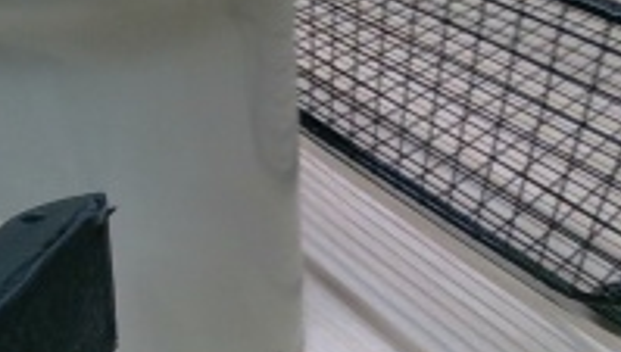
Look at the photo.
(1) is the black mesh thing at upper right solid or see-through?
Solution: It's see-through, with a pale surface visible behind it.
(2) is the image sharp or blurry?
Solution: It's fairly blurry and low resolution.
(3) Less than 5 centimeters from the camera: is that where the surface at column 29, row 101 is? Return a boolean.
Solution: false
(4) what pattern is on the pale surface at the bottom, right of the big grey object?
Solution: parallel diagonal ridges or stripes
